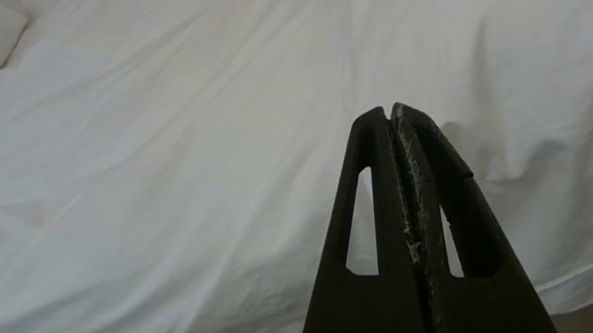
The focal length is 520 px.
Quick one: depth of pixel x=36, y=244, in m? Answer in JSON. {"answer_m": 0.74}
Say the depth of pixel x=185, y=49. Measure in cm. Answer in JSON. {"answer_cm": 82}
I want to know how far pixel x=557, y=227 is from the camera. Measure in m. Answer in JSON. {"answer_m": 0.42}
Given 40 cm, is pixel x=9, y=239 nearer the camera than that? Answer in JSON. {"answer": false}
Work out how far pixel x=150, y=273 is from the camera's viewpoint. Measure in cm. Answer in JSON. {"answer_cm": 65}
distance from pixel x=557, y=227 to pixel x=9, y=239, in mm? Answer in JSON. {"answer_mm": 752}
